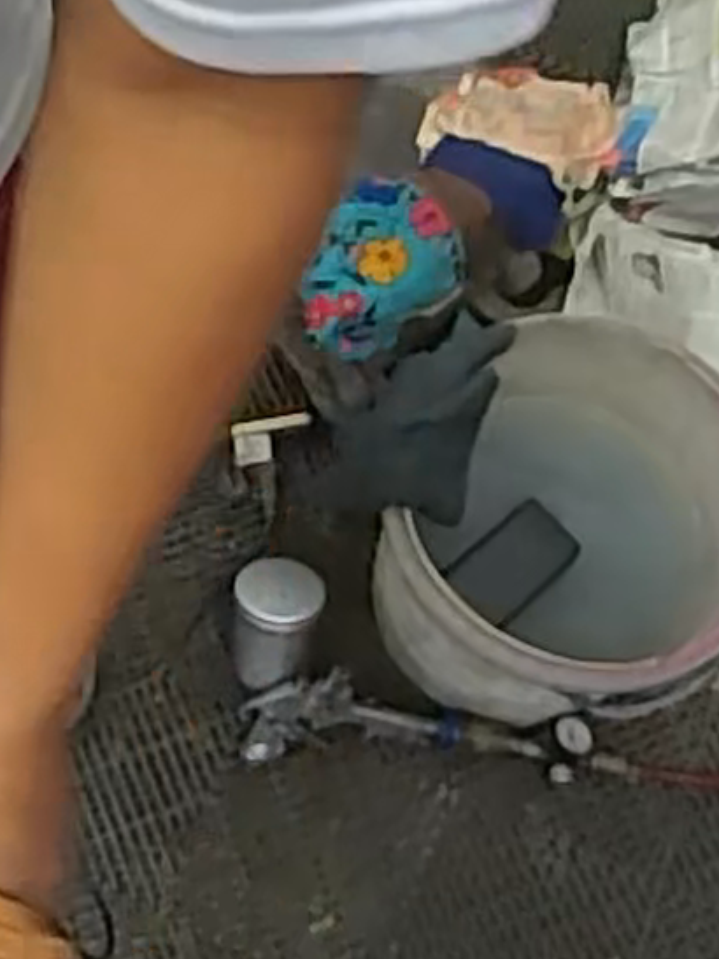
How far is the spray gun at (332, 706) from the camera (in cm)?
122.3
